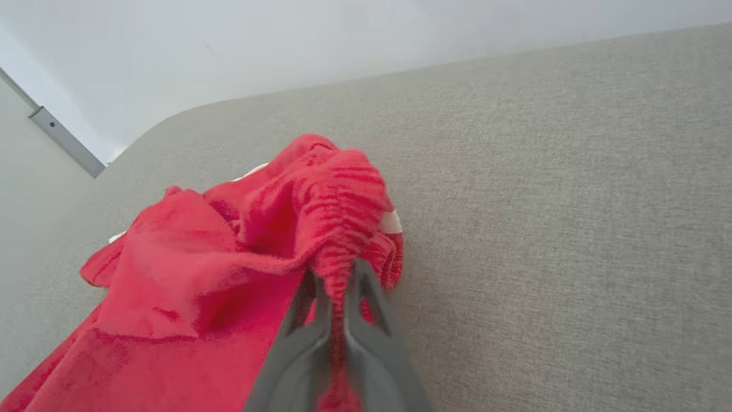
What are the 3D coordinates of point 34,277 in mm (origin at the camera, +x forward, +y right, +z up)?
(372, -303, -65)

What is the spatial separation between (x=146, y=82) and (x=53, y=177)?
0.433 m

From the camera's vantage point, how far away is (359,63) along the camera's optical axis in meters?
0.585

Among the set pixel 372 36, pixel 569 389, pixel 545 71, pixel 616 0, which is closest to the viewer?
pixel 569 389

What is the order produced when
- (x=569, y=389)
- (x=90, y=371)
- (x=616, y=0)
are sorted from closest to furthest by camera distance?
(x=569, y=389) < (x=90, y=371) < (x=616, y=0)

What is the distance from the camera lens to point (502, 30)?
0.476 metres

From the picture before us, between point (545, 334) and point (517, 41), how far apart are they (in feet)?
1.311

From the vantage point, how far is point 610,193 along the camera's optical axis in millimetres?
198

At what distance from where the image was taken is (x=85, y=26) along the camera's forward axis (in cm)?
76.9

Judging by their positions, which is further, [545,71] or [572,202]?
[545,71]

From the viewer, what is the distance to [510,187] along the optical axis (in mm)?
222

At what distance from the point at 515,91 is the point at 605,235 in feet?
0.438

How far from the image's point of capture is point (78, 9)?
0.741 meters

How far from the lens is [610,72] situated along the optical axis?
0.267 metres

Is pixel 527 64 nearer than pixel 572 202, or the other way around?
pixel 572 202

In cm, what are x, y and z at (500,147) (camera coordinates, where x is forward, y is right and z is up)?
(24.7, 7.7, 3.3)

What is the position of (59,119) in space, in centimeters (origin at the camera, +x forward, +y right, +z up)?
(102.1, -75.4, 21.4)

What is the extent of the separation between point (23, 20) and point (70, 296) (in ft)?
2.728

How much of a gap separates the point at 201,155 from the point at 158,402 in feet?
0.829

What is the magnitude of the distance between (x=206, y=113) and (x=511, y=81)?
0.318m

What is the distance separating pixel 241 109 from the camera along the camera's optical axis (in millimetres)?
434

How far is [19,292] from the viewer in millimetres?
367
